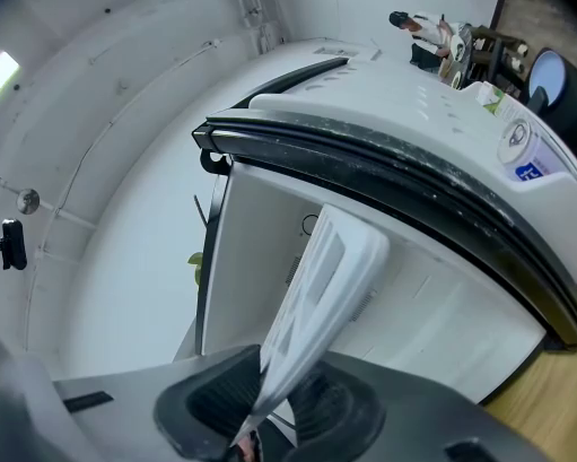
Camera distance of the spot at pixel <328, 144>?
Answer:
Roughly 4.2 inches.
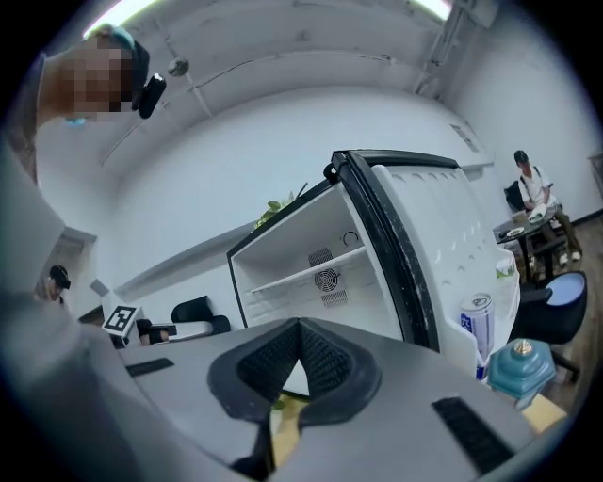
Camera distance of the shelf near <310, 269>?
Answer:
Roughly 12.0 inches.
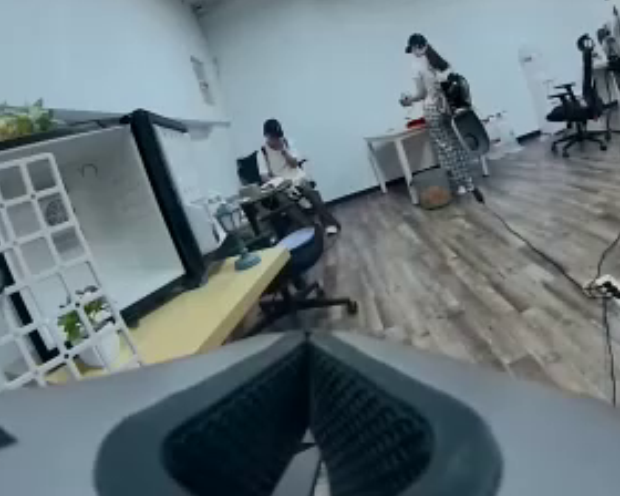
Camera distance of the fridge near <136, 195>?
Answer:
Roughly 32.7 inches.
